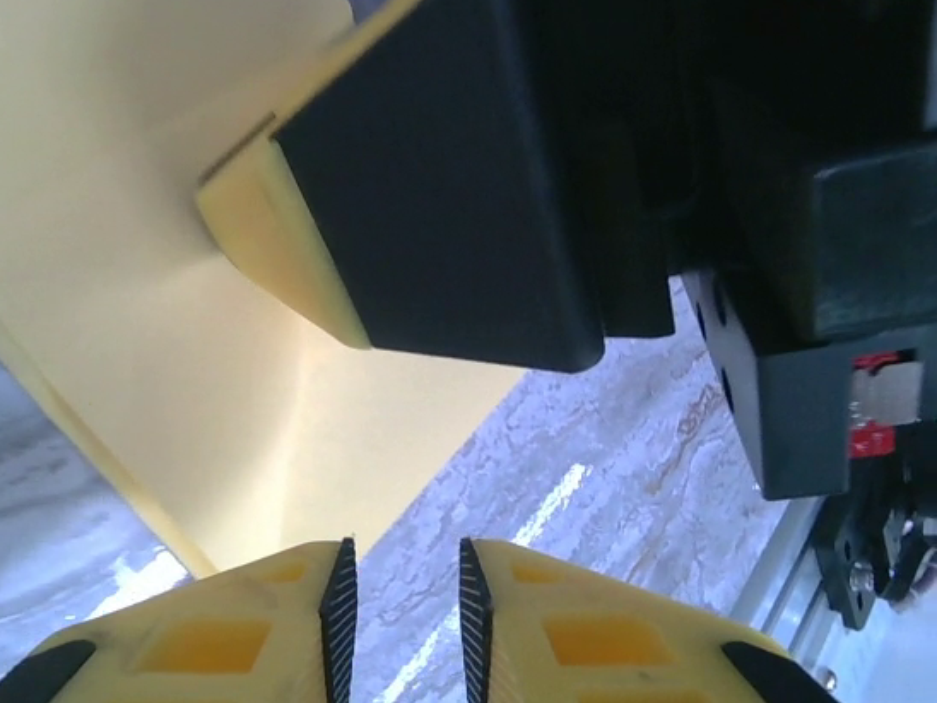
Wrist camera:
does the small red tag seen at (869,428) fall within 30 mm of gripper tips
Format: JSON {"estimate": false}
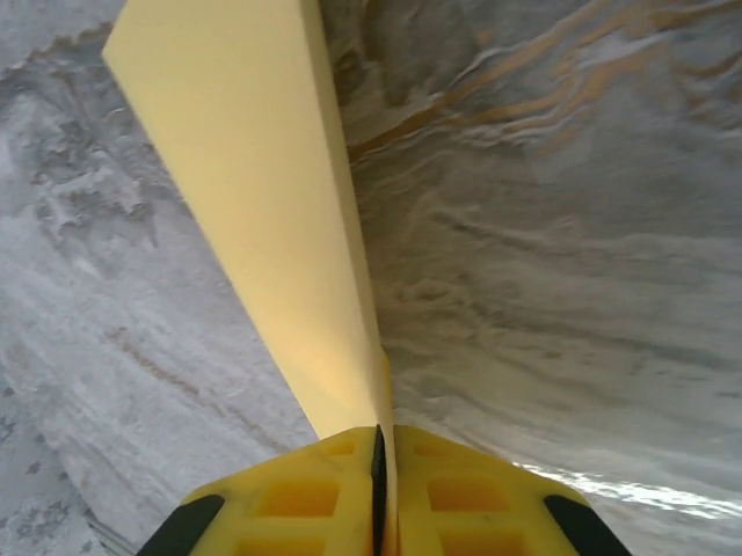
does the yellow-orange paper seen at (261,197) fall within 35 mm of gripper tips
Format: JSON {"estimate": false}
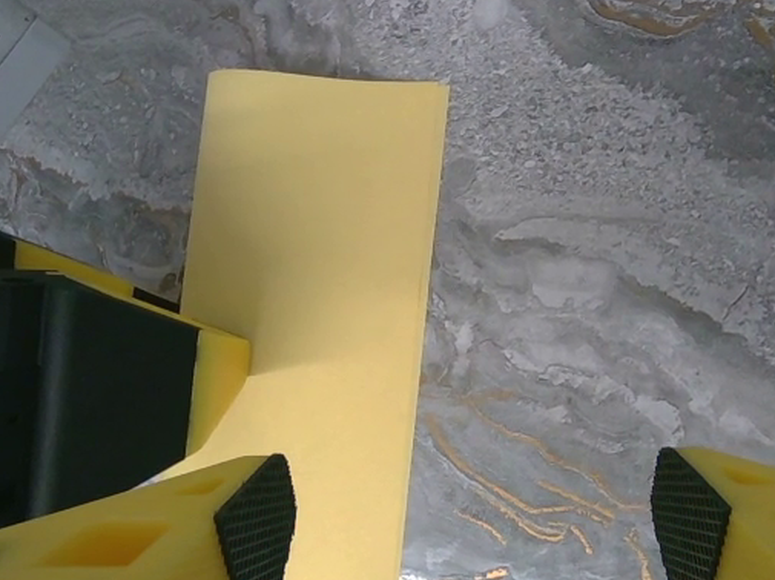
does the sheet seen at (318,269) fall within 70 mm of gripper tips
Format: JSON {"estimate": false}
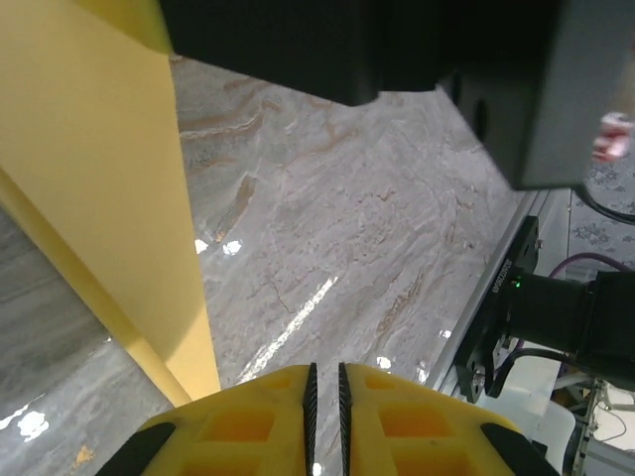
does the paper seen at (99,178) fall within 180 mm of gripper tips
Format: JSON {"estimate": true}
